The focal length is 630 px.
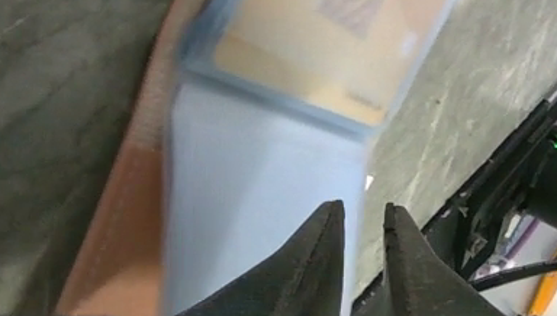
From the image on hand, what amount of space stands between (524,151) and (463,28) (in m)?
0.168

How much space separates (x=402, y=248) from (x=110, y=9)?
2.76 inches

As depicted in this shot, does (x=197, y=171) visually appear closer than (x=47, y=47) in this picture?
No

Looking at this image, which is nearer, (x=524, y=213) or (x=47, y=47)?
(x=47, y=47)

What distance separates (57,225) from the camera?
0.139m

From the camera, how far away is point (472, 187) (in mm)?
355

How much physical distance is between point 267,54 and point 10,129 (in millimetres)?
57

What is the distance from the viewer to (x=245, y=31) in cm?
14.1

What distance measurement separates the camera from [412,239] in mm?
112

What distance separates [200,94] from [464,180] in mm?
234

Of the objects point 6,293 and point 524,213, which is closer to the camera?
point 6,293

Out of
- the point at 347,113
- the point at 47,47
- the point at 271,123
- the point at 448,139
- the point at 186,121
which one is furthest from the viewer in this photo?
the point at 448,139

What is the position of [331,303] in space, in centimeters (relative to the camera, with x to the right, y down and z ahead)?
(1.1, 2.9, 12.4)

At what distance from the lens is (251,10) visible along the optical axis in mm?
139

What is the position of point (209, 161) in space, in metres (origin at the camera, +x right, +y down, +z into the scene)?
(-0.015, 0.001, 0.153)

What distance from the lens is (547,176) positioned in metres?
0.396

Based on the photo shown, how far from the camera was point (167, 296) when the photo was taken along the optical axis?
16.3 cm

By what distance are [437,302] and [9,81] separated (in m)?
0.081

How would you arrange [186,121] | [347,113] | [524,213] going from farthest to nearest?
[524,213] > [347,113] > [186,121]

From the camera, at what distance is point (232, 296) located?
0.092m

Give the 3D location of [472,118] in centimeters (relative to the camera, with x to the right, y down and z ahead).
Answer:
(9.8, -2.0, 30.4)

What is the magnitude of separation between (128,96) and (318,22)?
0.163 feet

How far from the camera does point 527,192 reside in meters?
0.401
